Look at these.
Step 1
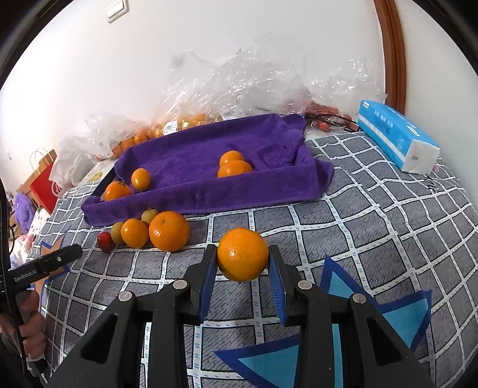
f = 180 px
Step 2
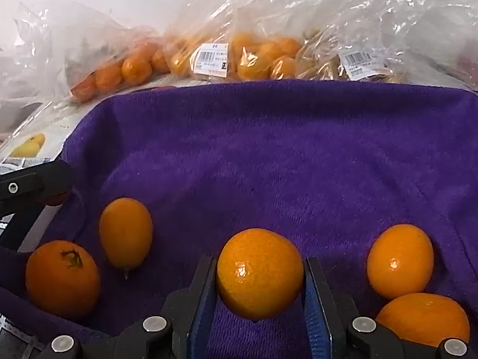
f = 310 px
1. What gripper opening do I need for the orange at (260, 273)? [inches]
about 1.2 in
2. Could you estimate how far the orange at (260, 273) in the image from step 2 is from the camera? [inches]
about 4.0 in
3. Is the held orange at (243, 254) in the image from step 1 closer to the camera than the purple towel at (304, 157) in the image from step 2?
yes
